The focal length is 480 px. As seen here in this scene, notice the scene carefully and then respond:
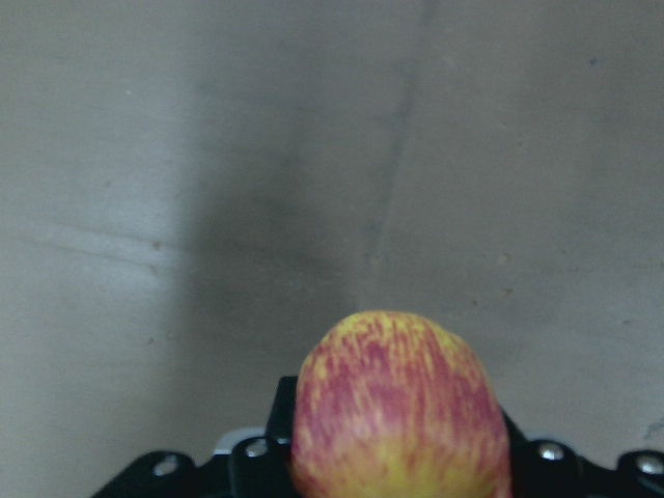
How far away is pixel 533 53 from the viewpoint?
0.164 metres

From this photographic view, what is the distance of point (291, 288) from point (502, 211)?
0.083 metres

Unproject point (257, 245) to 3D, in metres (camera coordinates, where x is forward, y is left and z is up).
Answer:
(0.182, 0.030, 0.001)

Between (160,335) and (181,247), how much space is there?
0.123ft

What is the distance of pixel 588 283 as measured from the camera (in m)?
0.177

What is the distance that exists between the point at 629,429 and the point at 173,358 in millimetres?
181

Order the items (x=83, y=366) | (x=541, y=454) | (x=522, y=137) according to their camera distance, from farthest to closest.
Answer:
(x=83, y=366), (x=522, y=137), (x=541, y=454)

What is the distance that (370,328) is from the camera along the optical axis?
137 millimetres

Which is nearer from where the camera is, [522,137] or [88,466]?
[522,137]

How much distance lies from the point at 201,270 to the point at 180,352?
35 millimetres

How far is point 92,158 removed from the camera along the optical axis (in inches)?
7.12

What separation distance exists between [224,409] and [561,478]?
0.438ft

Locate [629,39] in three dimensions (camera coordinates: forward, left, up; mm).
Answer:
(161, -99, 70)

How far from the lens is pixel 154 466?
0.103 metres

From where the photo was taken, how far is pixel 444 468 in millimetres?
110

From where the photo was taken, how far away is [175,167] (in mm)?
179

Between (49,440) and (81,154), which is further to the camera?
(49,440)

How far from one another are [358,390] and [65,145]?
14.4cm

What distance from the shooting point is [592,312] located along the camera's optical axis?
7.03 inches

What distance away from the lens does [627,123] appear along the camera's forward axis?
0.166 meters

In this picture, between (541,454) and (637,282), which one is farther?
(637,282)

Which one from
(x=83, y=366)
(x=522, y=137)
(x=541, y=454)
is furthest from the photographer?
(x=83, y=366)

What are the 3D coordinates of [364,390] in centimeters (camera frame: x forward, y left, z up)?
(12.0, -0.7, -3.6)
